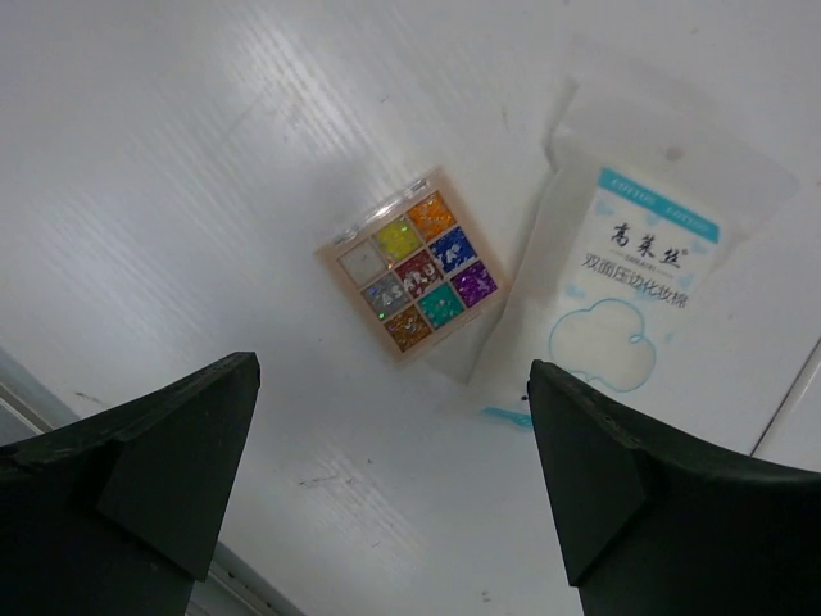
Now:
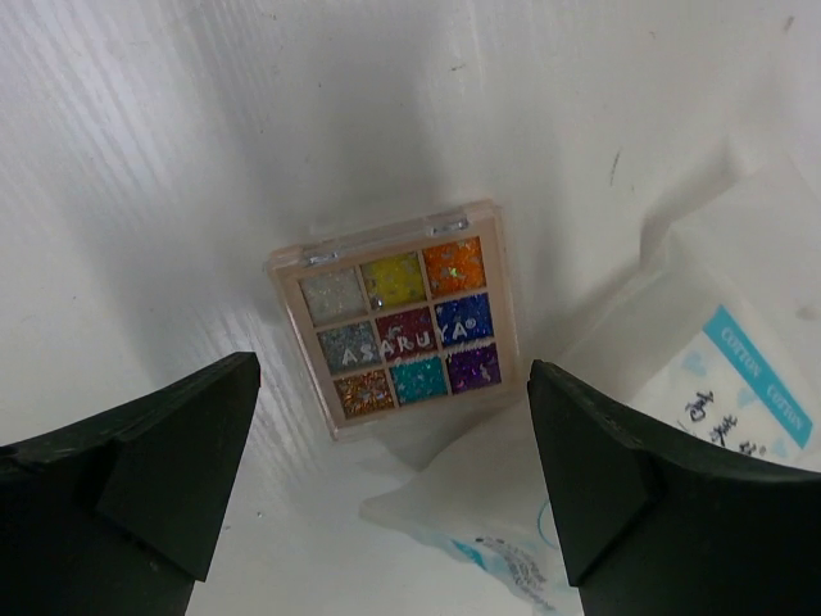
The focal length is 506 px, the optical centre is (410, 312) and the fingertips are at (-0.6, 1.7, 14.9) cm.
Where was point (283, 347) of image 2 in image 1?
[342, 312]
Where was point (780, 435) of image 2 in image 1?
[694, 238]
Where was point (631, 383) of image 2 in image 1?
[570, 238]
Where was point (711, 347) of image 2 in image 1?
[609, 194]
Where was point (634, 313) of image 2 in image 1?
[557, 198]
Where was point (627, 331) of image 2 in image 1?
[558, 210]
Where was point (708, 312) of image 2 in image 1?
[596, 174]
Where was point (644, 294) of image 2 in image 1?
[559, 185]
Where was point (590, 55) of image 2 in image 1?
[457, 61]
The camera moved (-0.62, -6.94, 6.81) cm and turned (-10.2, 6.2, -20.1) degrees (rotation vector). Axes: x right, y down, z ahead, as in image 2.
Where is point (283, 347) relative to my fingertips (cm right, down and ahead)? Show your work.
Match in image 1: (342, 312)
Lens distortion: small
Corrected for the turn = (342, 312) rotated by (10.2, -6.2, 20.1) degrees = (305, 187)
Shift in y = 187 − 347 = -160 px
Pixels from centre = 187 − 312 = -125 px
Depth = (focal length × move down − pixels from centre × move ahead) ÷ shift = (506 × (-6.94) − (-125) × 6.81) ÷ (-160) = (-3511.64 − (-851.25)) ÷ (-160) = -2660.39 ÷ (-160) = 16.6 cm
Right of the camera = (x − centre x) × depth ÷ focal length = (283 − 410) × 16.6 ÷ 506 = -4.2 cm
Down from the camera = (y − centre y) × depth ÷ focal length = (347 − 312) × 16.6 ÷ 506 = 1.1 cm
Offset = (right, down, depth) − fingertips = (-4.2, 1.1, 16.6) − (-0.6, 1.7, 14.9) = (-3.6, -0.6, 1.7) cm
If I closed now, would that point be between the fingertips? maybe
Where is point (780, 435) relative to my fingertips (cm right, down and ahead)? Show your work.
Match in image 1: (694, 238)
Lens distortion: small
Corrected for the turn = (694, 238) rotated by (10.2, -6.2, 20.1) degrees = (655, 243)
Shift in y = 243 − 435 = -192 px
Pixels from centre = 243 − 312 = -69 px
Depth = (focal length × move down − pixels from centre × move ahead) ÷ shift = (506 × (-6.94) − (-69) × 6.81) ÷ (-192) = (-3511.64 − (-469.89)) ÷ (-192) = -3041.75 ÷ (-192) = 15.8 cm
Right of the camera ≈ 11.7 cm
Down from the camera ≈ 3.9 cm
Offset = (right, down, depth) − fingertips = (11.7, 3.9, 15.8) − (-0.6, 1.7, 14.9) = (12.3, 2.2, 0.9) cm
If I closed now, would that point be between the fingertips? no
